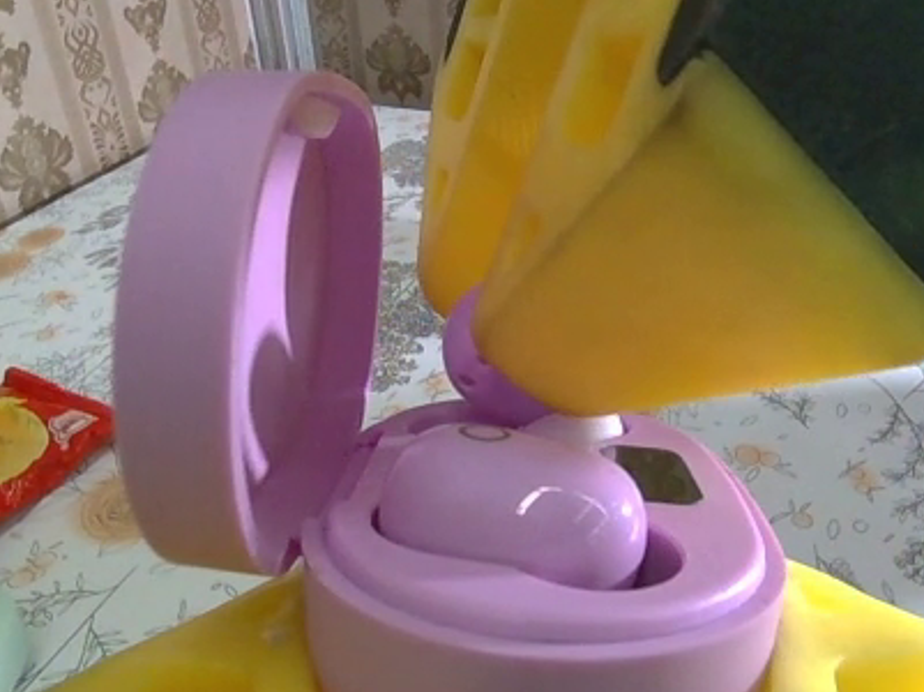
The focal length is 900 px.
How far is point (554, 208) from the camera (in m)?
0.076
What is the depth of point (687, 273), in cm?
7.2
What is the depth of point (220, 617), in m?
0.083
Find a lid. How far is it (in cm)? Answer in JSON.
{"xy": [220, 250], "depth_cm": 6.8}
